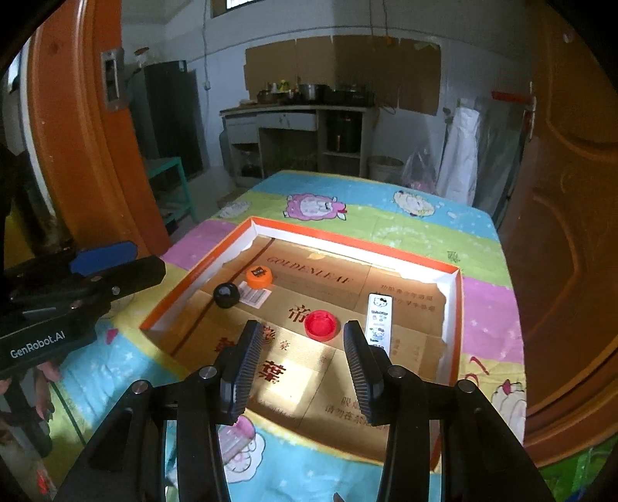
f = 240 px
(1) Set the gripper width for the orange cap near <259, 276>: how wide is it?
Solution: 3.3 cm.
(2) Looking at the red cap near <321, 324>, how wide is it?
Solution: 3.4 cm.
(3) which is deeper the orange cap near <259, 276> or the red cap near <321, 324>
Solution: The orange cap.
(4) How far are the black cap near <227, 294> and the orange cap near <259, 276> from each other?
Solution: 4.3 cm.
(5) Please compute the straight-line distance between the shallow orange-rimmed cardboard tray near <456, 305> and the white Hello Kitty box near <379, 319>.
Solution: 9.3 cm.
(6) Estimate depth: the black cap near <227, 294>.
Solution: 25.1 cm.
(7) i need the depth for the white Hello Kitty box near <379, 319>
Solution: 22.2 cm.
